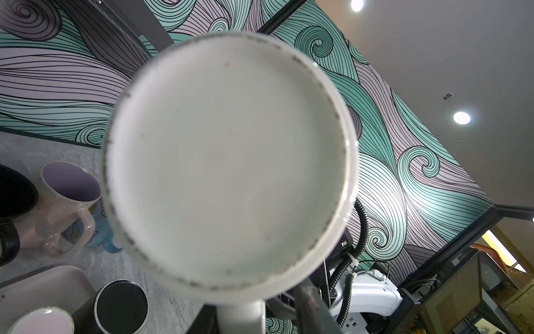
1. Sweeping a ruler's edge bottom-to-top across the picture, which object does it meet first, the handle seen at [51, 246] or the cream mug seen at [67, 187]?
the handle
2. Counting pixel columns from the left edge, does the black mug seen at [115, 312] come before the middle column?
yes
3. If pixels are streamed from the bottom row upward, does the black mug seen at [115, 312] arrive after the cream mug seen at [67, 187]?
no
